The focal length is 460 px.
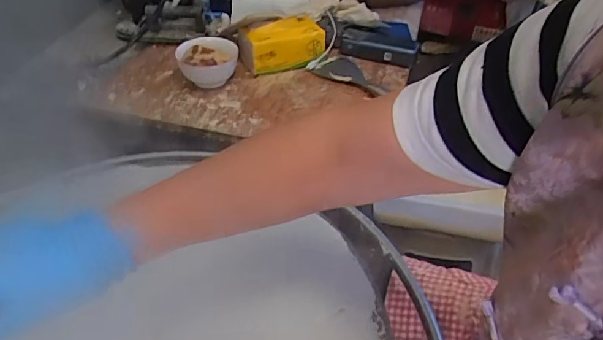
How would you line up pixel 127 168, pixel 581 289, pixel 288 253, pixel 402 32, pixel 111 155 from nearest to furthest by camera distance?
pixel 581 289, pixel 288 253, pixel 127 168, pixel 111 155, pixel 402 32

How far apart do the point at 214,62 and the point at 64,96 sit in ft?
1.22

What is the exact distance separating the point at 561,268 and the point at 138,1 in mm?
1139

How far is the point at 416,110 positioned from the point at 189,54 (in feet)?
2.14

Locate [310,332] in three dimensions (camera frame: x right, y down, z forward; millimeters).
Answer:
(10, 178, 510)

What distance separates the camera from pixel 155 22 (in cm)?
104.2

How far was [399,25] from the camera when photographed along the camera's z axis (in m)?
1.03

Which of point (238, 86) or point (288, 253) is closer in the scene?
point (288, 253)

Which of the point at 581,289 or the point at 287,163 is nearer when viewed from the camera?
the point at 581,289

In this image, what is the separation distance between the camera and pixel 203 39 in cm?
91.4

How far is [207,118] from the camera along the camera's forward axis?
2.709 feet

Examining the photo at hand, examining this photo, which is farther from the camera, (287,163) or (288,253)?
(288,253)

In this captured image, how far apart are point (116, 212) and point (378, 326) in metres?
0.31

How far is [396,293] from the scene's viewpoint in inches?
25.71

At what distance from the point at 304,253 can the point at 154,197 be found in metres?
0.27

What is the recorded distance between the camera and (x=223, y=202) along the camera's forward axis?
37.0 cm

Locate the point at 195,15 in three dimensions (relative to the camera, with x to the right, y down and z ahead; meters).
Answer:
(-0.232, -0.337, 1.015)

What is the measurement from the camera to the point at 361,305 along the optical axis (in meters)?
0.53

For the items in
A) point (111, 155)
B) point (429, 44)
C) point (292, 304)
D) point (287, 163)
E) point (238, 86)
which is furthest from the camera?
point (429, 44)

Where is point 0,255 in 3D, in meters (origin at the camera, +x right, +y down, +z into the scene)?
(-0.203, 0.057, 0.314)

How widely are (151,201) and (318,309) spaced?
258mm

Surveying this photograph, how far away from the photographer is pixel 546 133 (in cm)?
25.5

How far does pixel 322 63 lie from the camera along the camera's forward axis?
95.5 cm
